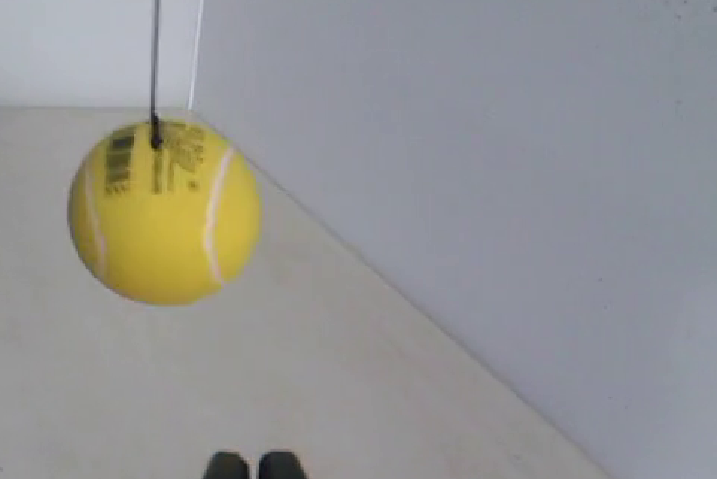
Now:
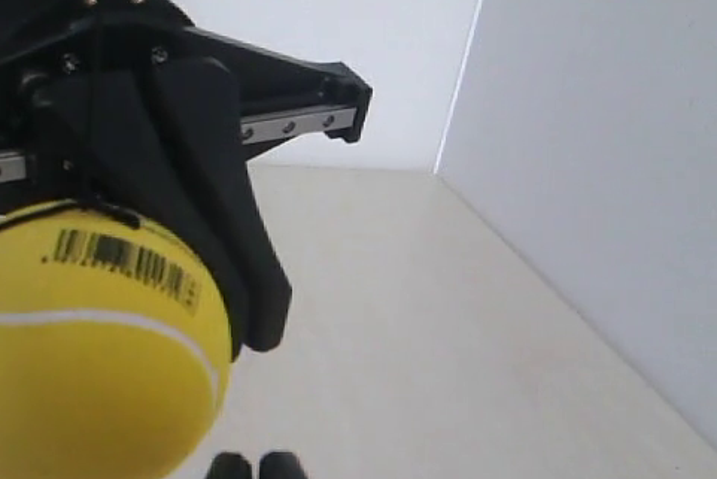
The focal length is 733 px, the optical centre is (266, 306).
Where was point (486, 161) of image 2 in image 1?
[233, 96]
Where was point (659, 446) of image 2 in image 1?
[371, 306]
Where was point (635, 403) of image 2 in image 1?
[355, 279]
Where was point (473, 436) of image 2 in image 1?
[236, 316]
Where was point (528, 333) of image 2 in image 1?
[276, 236]
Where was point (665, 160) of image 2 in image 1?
[361, 87]
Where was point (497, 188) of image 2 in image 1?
[244, 119]
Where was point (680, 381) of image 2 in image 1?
[385, 258]
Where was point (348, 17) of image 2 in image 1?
out of view
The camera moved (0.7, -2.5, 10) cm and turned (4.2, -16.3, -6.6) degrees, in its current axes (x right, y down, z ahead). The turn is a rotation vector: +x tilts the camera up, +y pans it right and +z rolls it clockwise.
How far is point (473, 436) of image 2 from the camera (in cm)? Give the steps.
Same point in image 1: (236, 316)
Lens distortion: small
With the camera's turn undone = (236, 316) rotated by (-4.2, 16.3, 6.6) degrees = (444, 380)
Parallax in y = 380 − 436 = -56 px
Pixels from centre = 380 − 306 = 74 px
Depth = (focal length × move down − pixels from centre × move ahead) / parallax = (733 × (-2.5) − 74 × 10) / (-56) = (-1832.5 − 740) / (-56) = -2572.5 / (-56) = 45.9 cm
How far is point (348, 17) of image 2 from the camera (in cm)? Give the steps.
Same point in image 1: out of view, so can't triangulate
Estimated depth ≈ 79.5 cm
